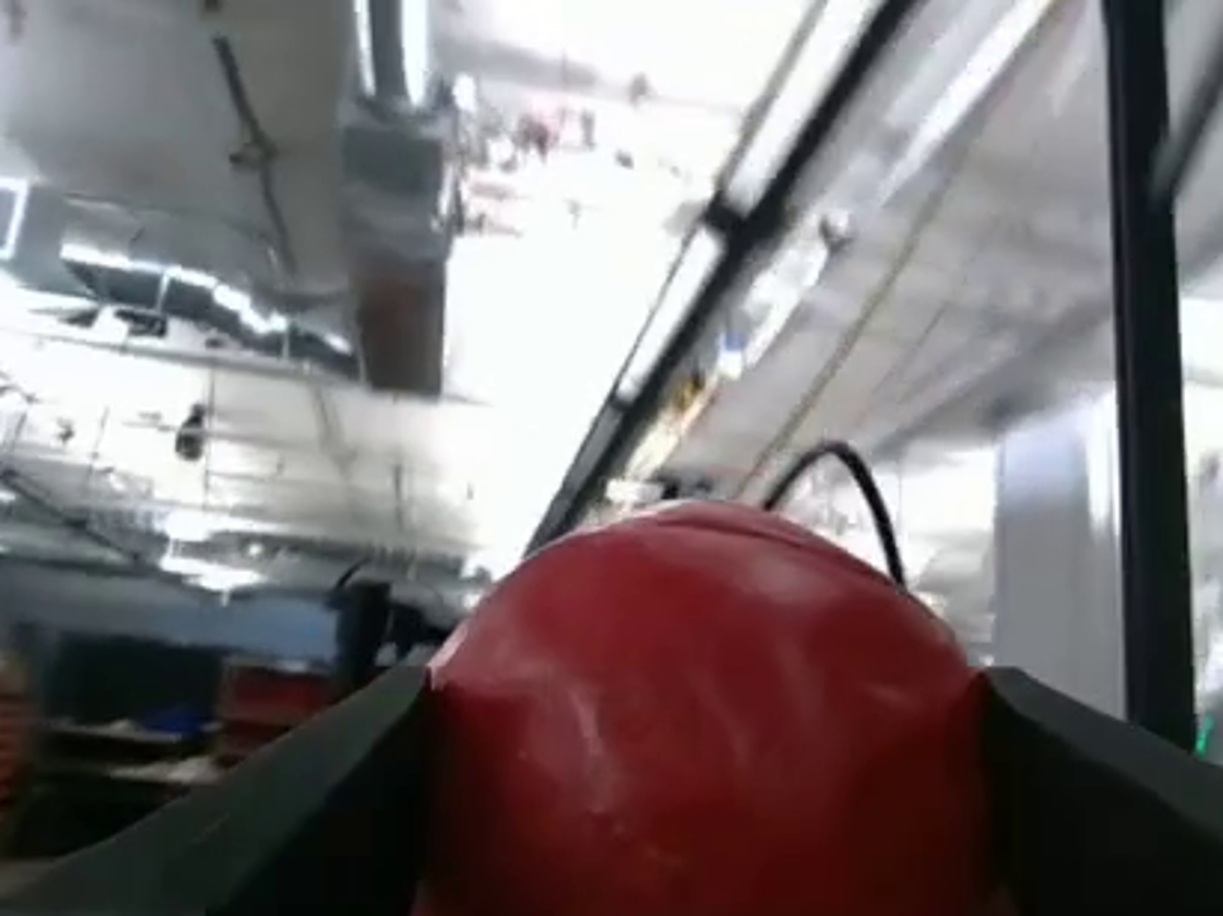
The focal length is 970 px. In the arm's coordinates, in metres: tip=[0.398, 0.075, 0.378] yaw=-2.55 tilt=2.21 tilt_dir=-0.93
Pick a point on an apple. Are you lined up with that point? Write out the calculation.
Apple: pixel (697, 789)
Going straight down, the gripper lands at: (708, 712)
Error right in the picture: about -0.001 m
Error up in the picture: about -0.016 m
Picture right, in the arm's axes = (cos(yaw), sin(yaw)) = (cos(-2.55), sin(-2.55)) = (-0.830, -0.558)
Picture up, in the arm's axes = (-sin(yaw), cos(yaw)) = (0.558, -0.830)
Move = error right * picture right + error up * picture up = -0.001 * (-0.830, -0.558) + (-0.016) * (0.558, -0.830) = (-0.008, 0.014) m
New position = tip + move = (0.398, 0.075) + (-0.008, 0.014) = (0.390, 0.089) m
Length of the move = sqrt((-0.008)^2 + 0.014^2) = 0.016 m
Lined up (within 0.02 m)? 0.016 < 0.02, so yes
